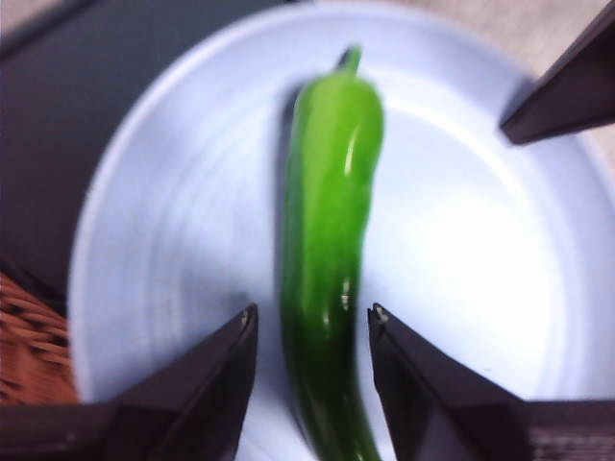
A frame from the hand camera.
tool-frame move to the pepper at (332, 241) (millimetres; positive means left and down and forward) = (-6, -18, 18)
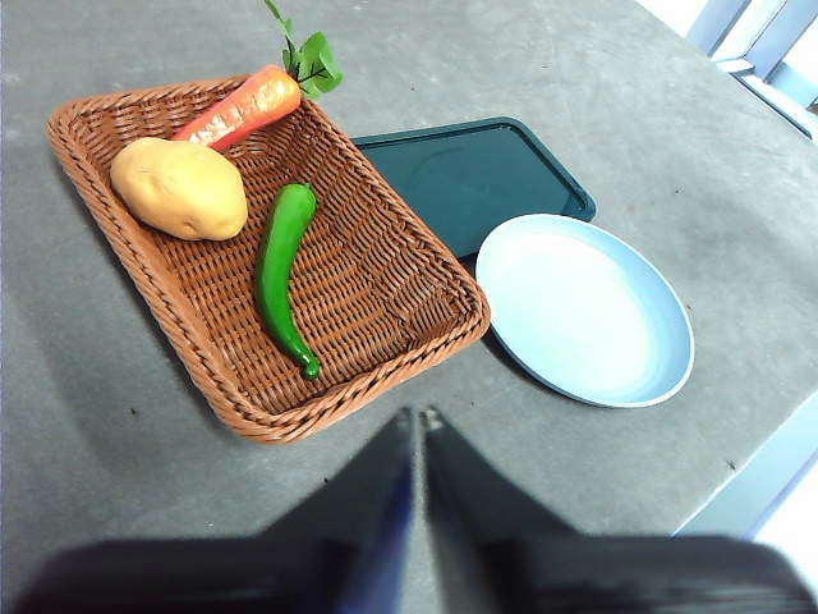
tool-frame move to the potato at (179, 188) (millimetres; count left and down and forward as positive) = (154, -12, 264)
